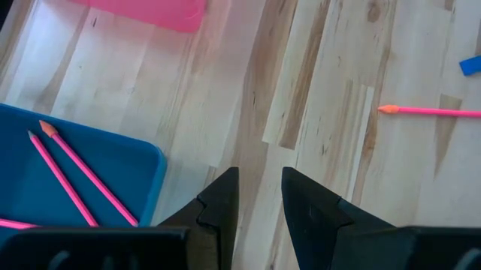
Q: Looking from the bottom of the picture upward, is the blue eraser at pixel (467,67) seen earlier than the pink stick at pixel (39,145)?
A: no
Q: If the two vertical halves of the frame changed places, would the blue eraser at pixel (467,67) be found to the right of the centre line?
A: no
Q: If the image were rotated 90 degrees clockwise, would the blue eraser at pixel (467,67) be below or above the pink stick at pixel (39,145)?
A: below
